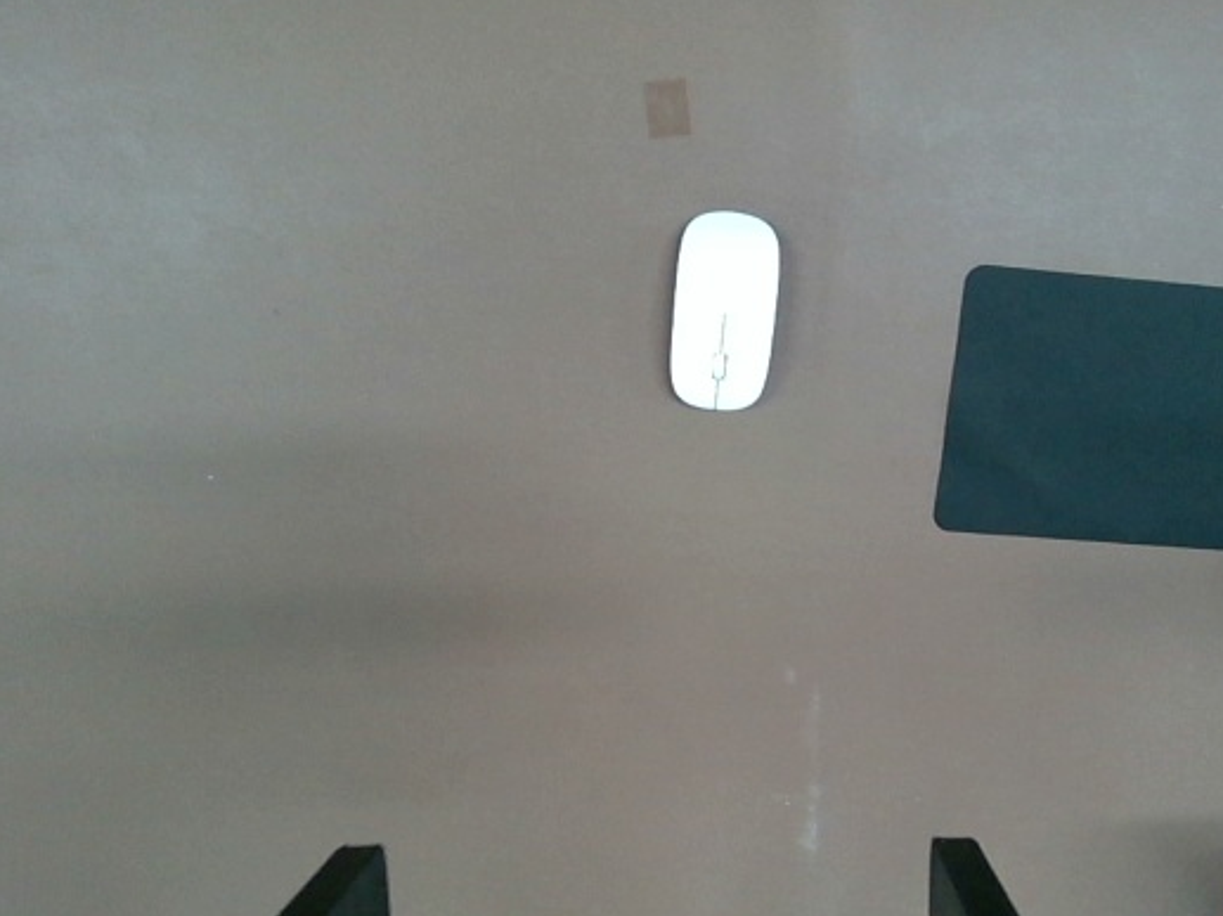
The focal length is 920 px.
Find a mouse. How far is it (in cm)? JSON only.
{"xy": [727, 252], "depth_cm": 52.0}
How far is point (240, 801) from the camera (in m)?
0.600
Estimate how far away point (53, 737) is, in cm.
58.3
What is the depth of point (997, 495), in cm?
57.4
